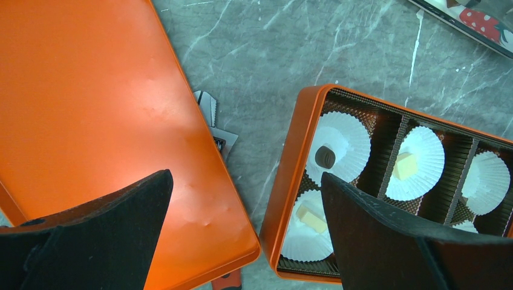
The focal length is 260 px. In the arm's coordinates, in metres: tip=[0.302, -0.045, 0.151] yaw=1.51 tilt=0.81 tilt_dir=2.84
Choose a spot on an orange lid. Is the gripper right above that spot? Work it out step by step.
Orange lid: pixel (102, 123)
Where the gripper would land: (220, 150)
Error right in the image ~ -0.113 m
Error up in the image ~ 0.027 m
Image right, in the arm's axes = (cos(yaw), sin(yaw)) = (cos(1.51), sin(1.51)) = (0.061, 0.998)
Image up, in the arm's axes = (-sin(yaw), cos(yaw)) = (-0.998, 0.061)
Move = error right * image right + error up * image up = -0.113 * (0.061, 0.998) + 0.027 * (-0.998, 0.061) = (-0.034, -0.111) m
New position = tip + move = (0.302, -0.045) + (-0.034, -0.111) = (0.268, -0.156) m
Distance to move = sqrt((-0.034)**2 + (-0.111)**2) = 0.116 m
Lined up (within 0.02 m)? 0.116 >= 0.02, so no
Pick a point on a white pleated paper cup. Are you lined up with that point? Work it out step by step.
White pleated paper cup: pixel (421, 144)
Where the gripper would land: (220, 150)
Error right in the image ~ 0.246 m
Error up in the image ~ 0.003 m
Image right, in the arm's axes = (cos(yaw), sin(yaw)) = (cos(1.51), sin(1.51)) = (0.061, 0.998)
Image up, in the arm's axes = (-sin(yaw), cos(yaw)) = (-0.998, 0.061)
Move = error right * image right + error up * image up = 0.246 * (0.061, 0.998) + 0.003 * (-0.998, 0.061) = (0.012, 0.246) m
New position = tip + move = (0.302, -0.045) + (0.012, 0.246) = (0.314, 0.201) m
Distance to move = sqrt(0.012**2 + 0.246**2) = 0.246 m
Lined up (within 0.02 m)? 0.246 >= 0.02, so no
